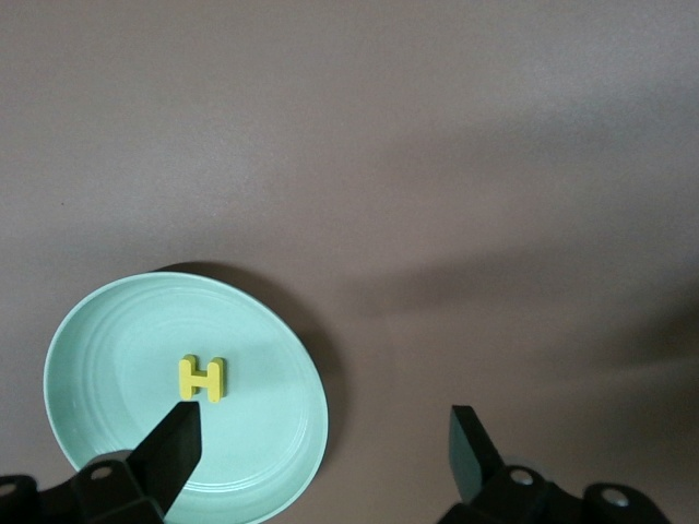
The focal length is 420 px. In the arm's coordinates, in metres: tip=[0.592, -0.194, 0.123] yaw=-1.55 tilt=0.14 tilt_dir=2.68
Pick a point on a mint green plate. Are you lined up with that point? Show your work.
Mint green plate: at (117, 348)
Where the gripper would land: (349, 318)
Offset right in the picture ≈ -0.168 m
Offset up in the picture ≈ -0.023 m
Picture right, in the arm's axes = (cos(yaw), sin(yaw)) = (cos(-1.55), sin(-1.55)) = (0.021, -1.000)
Picture up, in the arm's axes = (-sin(yaw), cos(yaw)) = (1.000, 0.021)
Move = offset right * picture right + offset up * picture up = -0.168 * (0.021, -1.000) + (-0.023) * (1.000, 0.021) = (-0.027, 0.168) m
New position = tip + move = (0.592, -0.194) + (-0.027, 0.168) = (0.565, -0.026) m
Length of the move = sqrt((-0.027)^2 + 0.168^2) = 0.170 m
Lined up (within 0.02 m)? 0.170 >= 0.02, so no
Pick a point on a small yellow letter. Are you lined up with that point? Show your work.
Small yellow letter: at (192, 379)
Where the gripper would land: (349, 318)
Offset right in the picture ≈ -0.110 m
Offset up in the picture ≈ -0.042 m
Picture right, in the arm's axes = (cos(yaw), sin(yaw)) = (cos(-1.55), sin(-1.55)) = (0.021, -1.000)
Picture up, in the arm's axes = (-sin(yaw), cos(yaw)) = (1.000, 0.021)
Move = offset right * picture right + offset up * picture up = -0.110 * (0.021, -1.000) + (-0.042) * (1.000, 0.021) = (-0.044, 0.109) m
New position = tip + move = (0.592, -0.194) + (-0.044, 0.109) = (0.548, -0.085) m
Length of the move = sqrt((-0.044)^2 + 0.109^2) = 0.118 m
Lined up (within 0.02 m)? 0.118 >= 0.02, so no
